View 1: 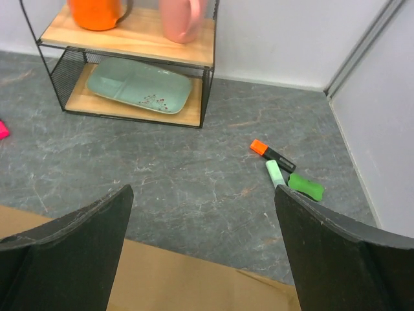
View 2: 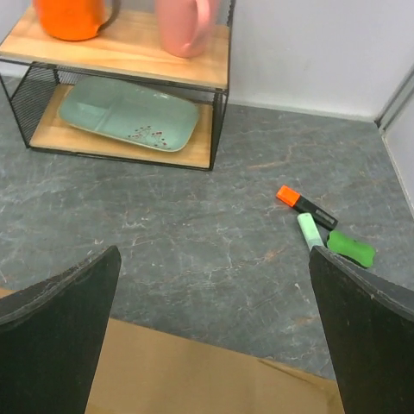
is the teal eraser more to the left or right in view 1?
right
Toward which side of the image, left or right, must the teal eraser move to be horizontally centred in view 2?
left
